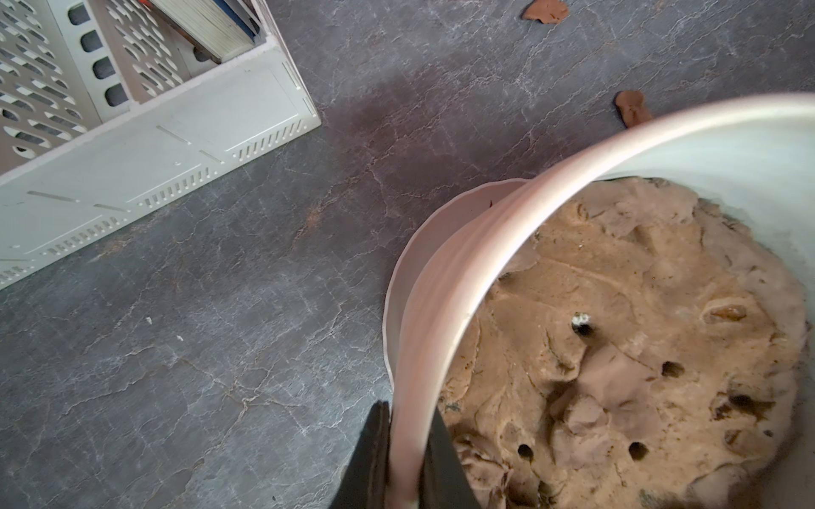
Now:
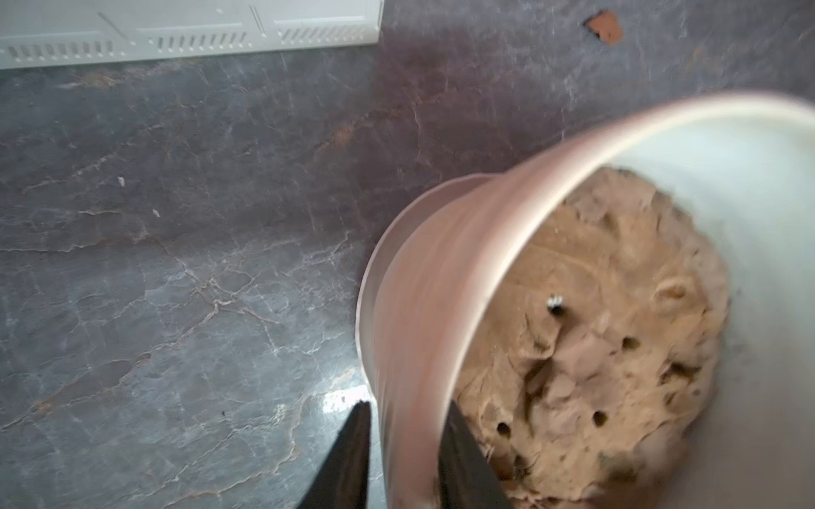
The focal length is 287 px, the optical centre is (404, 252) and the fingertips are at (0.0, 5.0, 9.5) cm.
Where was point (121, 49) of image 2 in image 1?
[123, 217]
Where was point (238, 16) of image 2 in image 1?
[195, 161]
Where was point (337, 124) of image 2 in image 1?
[305, 210]
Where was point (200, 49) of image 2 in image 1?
[179, 192]
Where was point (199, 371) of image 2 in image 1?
[245, 465]
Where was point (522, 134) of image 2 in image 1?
[486, 151]
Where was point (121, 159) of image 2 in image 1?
[145, 302]
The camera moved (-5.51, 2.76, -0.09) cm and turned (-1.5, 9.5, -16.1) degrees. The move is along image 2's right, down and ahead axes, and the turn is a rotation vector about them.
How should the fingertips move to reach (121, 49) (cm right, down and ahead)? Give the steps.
Same point in image 1: (123, 217)
Lens distortion: small
Corrected for the turn = (123, 217) rotated by (1.5, -9.5, 16.1) degrees = (37, 101)
Shift in x = 37 - 121 = -84 px
Pixels from centre = 37 - 404 = -367 px
Depth = (focal length * move right - pixels from centre * move ahead) / shift = (287 * (-5.51) - (-367) * (-0.09)) / (-84) = (-1581.37 - 33.03) / (-84) = -1614.4 / (-84) = 19.2 cm
Right of the camera: about -19.1 cm
Down from the camera: about -12.8 cm
From the fingertips = (right, down, depth) - fingertips = (-19.1, -12.8, 19.2) - (0.0, 5.0, 9.5) = (-19.1, -17.8, 9.7) cm
If I closed now, would that point be between the fingertips? no
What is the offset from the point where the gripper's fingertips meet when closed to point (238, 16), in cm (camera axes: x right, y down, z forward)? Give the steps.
Same point in image 1: (195, 161)
Lens distortion: small
Corrected for the turn = (195, 161) rotated by (1.5, -9.5, 16.1) degrees = (151, 68)
Shift in x = 151 - 238 = -87 px
Pixels from centre = 151 - 404 = -253 px
Depth = (focal length * move right - pixels from centre * move ahead) / shift = (287 * (-5.51) - (-253) * (-0.09)) / (-87) = (-1581.37 - 22.77) / (-87) = -1604.14 / (-87) = 18.4 cm
Right of the camera: about -10.7 cm
Down from the camera: about -14.3 cm
From the fingertips = (right, down, depth) - fingertips = (-10.7, -14.3, 18.4) - (0.0, 5.0, 9.5) = (-10.7, -19.3, 8.9) cm
If I closed now, would that point be between the fingertips? no
